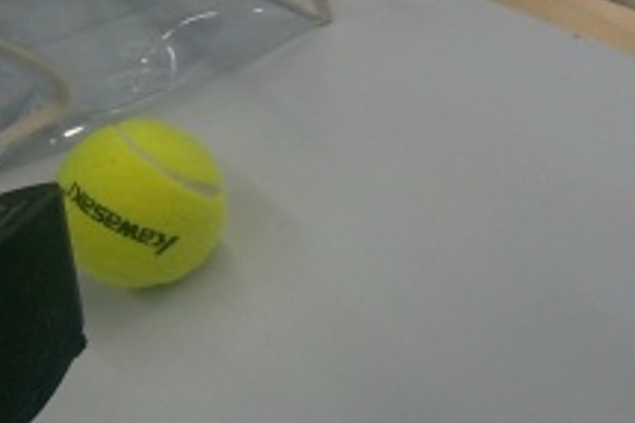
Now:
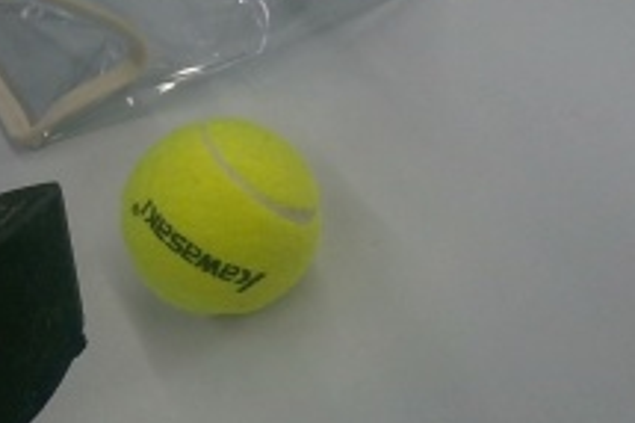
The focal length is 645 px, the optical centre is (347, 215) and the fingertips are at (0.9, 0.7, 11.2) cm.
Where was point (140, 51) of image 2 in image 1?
[64, 92]
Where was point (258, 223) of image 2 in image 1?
[167, 191]
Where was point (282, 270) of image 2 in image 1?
[193, 235]
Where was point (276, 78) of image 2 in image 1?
[186, 111]
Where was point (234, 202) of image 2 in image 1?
[146, 176]
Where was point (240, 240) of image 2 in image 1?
[153, 207]
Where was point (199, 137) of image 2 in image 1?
[113, 130]
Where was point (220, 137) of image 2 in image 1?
[131, 129]
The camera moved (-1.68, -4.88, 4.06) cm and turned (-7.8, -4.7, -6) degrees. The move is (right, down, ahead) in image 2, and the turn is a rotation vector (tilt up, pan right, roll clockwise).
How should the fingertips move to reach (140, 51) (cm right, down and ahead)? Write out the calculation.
Same point in image 1: (64, 92)
Lens distortion: small
Without the rotation = (64, 92) rotated by (7.8, 4.7, 6) degrees = (134, -23)
Parallax in y = -23 - 51 = -74 px
Pixels from centre = -23 - 215 = -238 px
Depth = (focal length * move down - pixels from centre * move ahead) / parallax = (645 * (-4.88) - (-238) * 4.06) / (-74) = (-3147.6 - (-966.28)) / (-74) = -2181.32 / (-74) = 29.5 cm
Right of the camera = (x - centre x) * depth / focal length = (140 - 347) * 29.5 / 645 = -9.5 cm
Down from the camera = (y - centre y) * depth / focal length = (51 - 215) * 29.5 / 645 = -7.5 cm
Offset = (right, down, depth) - fingertips = (-9.5, -7.5, 29.5) - (0.9, 0.7, 11.2) = (-10.4, -8.2, 18.3) cm
Between the fingers? no
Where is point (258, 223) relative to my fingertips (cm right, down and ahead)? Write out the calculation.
Same point in image 1: (167, 191)
Lens distortion: small
Without the rotation = (167, 191) rotated by (7.8, 4.7, 6) degrees = (228, 87)
Parallax in y = 87 - 223 = -136 px
Pixels from centre = 87 - 215 = -128 px
Depth = (focal length * move down - pixels from centre * move ahead) / parallax = (645 * (-4.88) - (-128) * 4.06) / (-136) = (-3147.6 - (-519.68)) / (-136) = -2627.92 / (-136) = 19.3 cm
Right of the camera = (x - centre x) * depth / focal length = (258 - 347) * 19.3 / 645 = -2.7 cm
Down from the camera = (y - centre y) * depth / focal length = (223 - 215) * 19.3 / 645 = 0.2 cm
Offset = (right, down, depth) - fingertips = (-2.7, 0.2, 19.3) - (0.9, 0.7, 11.2) = (-3.6, -0.5, 8.1) cm
Between the fingers? no
